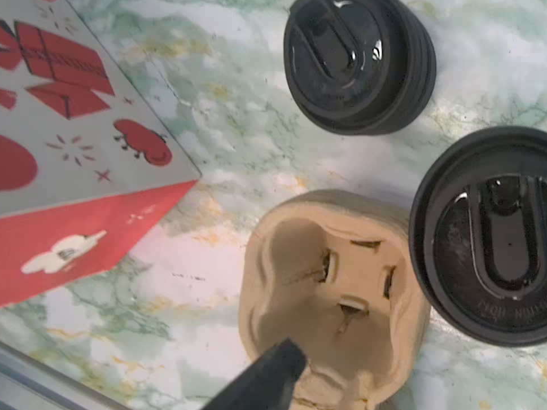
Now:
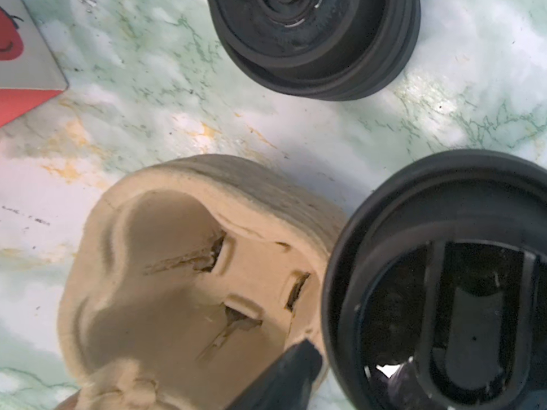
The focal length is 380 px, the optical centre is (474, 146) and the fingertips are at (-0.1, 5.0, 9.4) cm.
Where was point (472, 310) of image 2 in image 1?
[504, 225]
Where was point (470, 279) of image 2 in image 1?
[499, 205]
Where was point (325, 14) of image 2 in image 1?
[369, 71]
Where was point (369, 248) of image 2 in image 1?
[432, 206]
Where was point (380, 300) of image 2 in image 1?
[445, 235]
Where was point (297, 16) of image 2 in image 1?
[350, 78]
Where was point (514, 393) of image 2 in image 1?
[544, 276]
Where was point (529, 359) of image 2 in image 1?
out of view
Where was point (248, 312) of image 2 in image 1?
[357, 305]
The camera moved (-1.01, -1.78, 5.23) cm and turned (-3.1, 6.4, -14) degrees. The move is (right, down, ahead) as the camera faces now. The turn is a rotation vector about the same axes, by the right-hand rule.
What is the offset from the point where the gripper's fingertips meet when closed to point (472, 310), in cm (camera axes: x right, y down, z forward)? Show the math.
Match in image 1: (504, 225)
Lens distortion: small
Corrected for the turn = (504, 225) rotated by (3.1, -6.4, 14) degrees = (444, 204)
Parallax in y = 204 - 310 = -106 px
Pixels from centre = 204 - 146 = 58 px
Depth = (focal length * move down - pixels from centre * move ahead) / parallax = (380 * (-1.78) - 58 * 5.23) / (-106) = (-676.4 - 303.34) / (-106) = -979.74 / (-106) = 9.2 cm
Right of the camera ~ 0.0 cm
Down from the camera ~ 3.8 cm
Offset = (right, down, depth) - fingertips = (0.0, 3.8, 9.2) - (-0.1, 5.0, 9.4) = (0.1, -1.2, -0.2) cm
Between the fingers? maybe
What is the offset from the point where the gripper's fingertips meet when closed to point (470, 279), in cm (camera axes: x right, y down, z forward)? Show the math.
Match in image 1: (499, 205)
Lens distortion: small
Corrected for the turn = (499, 205) rotated by (3.1, -6.4, 14) degrees = (444, 183)
Parallax in y = 183 - 279 = -96 px
Pixels from centre = 183 - 146 = 37 px
Depth = (focal length * move down - pixels from centre * move ahead) / parallax = (380 * (-1.78) - 37 * 5.23) / (-96) = (-676.4 - 193.51) / (-96) = -869.91 / (-96) = 9.1 cm
Right of the camera ~ -0.1 cm
Down from the camera ~ 3.0 cm
Offset = (right, down, depth) - fingertips = (-0.1, 3.0, 9.1) - (-0.1, 5.0, 9.4) = (0.0, -2.0, -0.3) cm
Between the fingers? no
